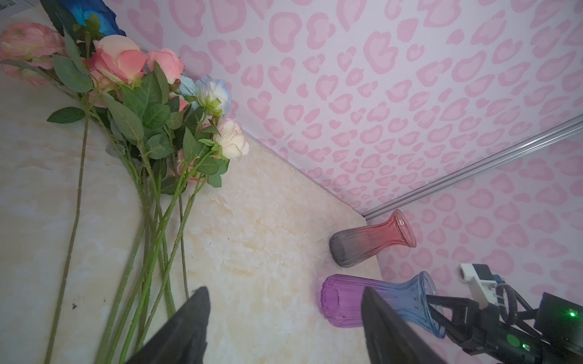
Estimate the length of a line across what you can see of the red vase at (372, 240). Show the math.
Real size ≈ 22.6 cm
Edges: (332, 256), (410, 226)
Apparent size = sqrt((410 - 332)^2 + (256 - 226)^2) = 84 px
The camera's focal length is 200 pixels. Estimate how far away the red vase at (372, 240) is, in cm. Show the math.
Depth = focal length * real size / apparent size = 200 * 22.6 / 84 = 53.8 cm
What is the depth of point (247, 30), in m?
0.433
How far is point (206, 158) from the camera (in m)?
0.377
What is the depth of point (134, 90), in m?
0.313
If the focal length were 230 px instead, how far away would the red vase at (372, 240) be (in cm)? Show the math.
Depth = focal length * real size / apparent size = 230 * 22.6 / 84 = 61.9 cm
